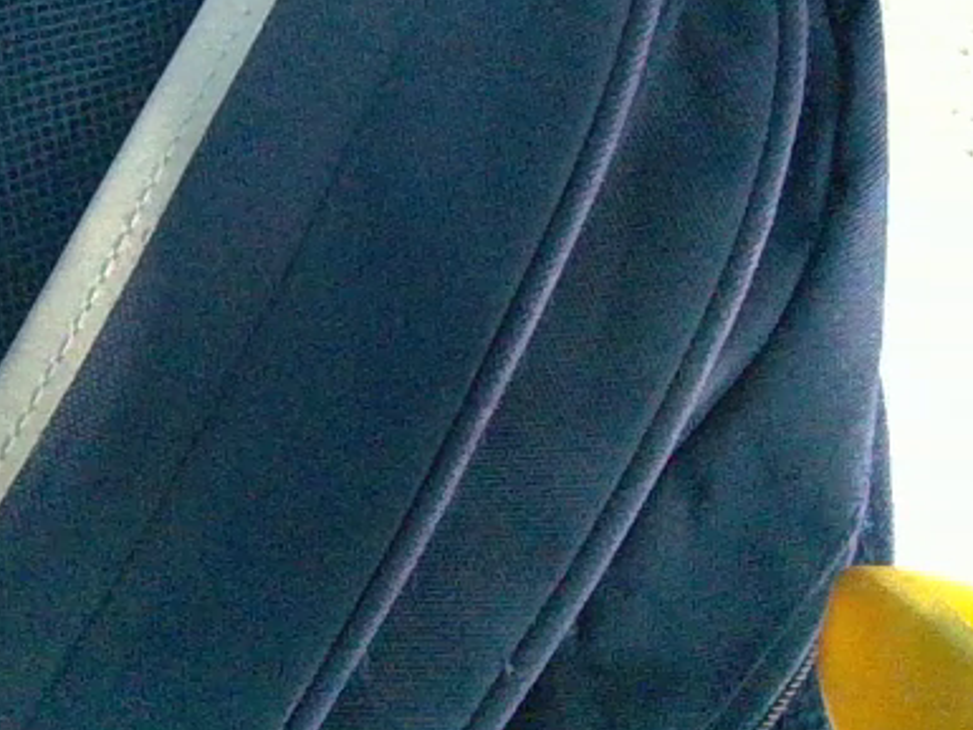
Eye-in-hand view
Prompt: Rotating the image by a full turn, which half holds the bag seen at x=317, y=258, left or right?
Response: left

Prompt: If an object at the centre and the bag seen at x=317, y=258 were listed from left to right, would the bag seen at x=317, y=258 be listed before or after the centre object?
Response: before

